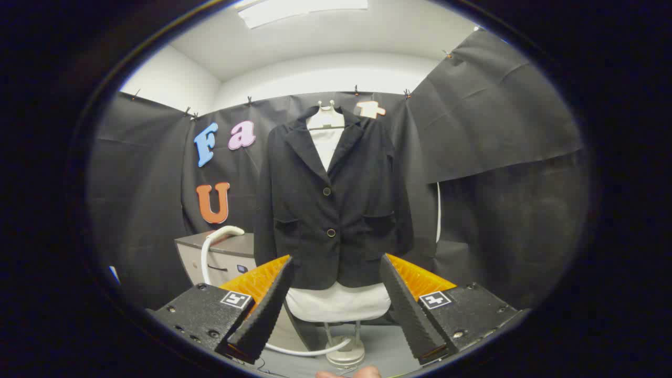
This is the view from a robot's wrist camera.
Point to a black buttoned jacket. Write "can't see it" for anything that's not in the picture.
(330, 205)

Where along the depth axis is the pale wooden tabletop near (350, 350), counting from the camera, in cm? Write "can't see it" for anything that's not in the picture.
can't see it

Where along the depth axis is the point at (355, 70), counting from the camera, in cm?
102.8 cm

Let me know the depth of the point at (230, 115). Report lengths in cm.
94.0 cm

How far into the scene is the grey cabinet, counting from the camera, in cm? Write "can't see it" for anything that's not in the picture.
43.0 cm

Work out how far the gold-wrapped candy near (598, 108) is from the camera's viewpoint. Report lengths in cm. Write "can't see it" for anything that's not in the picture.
can't see it

